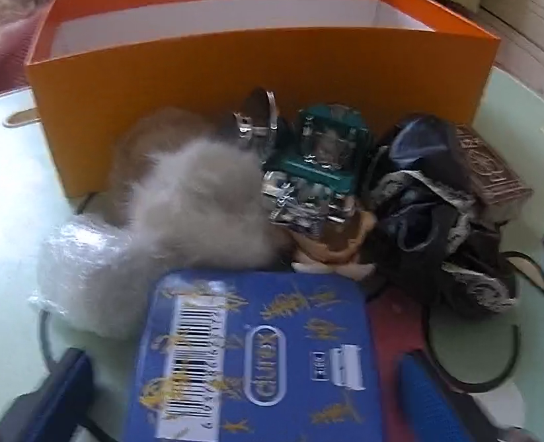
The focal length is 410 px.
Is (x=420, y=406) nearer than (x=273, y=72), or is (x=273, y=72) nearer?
(x=420, y=406)

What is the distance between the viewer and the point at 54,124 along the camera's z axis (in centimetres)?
14.4

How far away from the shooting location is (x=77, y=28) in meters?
0.224

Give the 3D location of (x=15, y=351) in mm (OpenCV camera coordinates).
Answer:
(-90, 45, 118)

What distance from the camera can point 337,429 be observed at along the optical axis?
0.310ft

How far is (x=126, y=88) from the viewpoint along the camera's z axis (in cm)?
14.6

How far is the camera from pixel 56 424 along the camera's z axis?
77 millimetres

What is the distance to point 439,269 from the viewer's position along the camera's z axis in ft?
0.451

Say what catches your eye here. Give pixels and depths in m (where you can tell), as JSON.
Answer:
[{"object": "open orange box", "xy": [258, 90]}, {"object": "blue tin", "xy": [255, 382], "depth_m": 0.101}]

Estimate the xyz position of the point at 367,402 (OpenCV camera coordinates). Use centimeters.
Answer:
(2.7, 4.8, 10.0)

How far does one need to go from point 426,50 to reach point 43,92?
0.172m

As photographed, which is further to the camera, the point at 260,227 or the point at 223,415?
the point at 260,227

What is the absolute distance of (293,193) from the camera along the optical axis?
0.136 m

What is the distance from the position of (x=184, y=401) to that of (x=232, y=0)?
9.87 inches

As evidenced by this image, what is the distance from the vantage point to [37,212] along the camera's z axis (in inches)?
6.48

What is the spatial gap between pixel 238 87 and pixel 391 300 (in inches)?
4.17

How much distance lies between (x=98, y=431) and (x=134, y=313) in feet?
0.134
